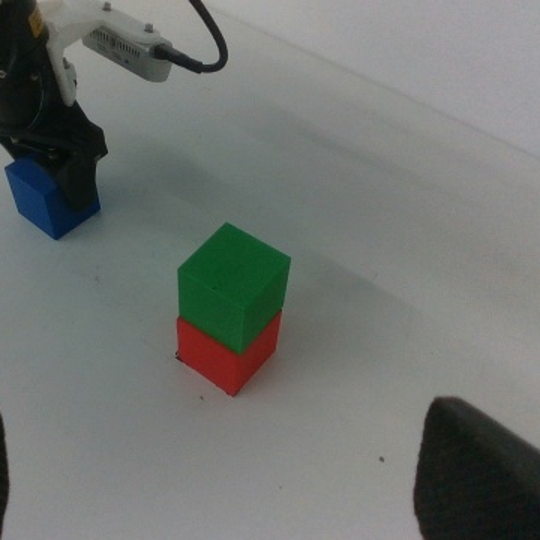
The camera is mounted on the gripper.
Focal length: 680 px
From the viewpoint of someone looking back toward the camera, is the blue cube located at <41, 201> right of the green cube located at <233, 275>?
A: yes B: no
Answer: A
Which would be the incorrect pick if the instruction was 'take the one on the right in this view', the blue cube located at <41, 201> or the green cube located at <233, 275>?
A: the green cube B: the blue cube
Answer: B
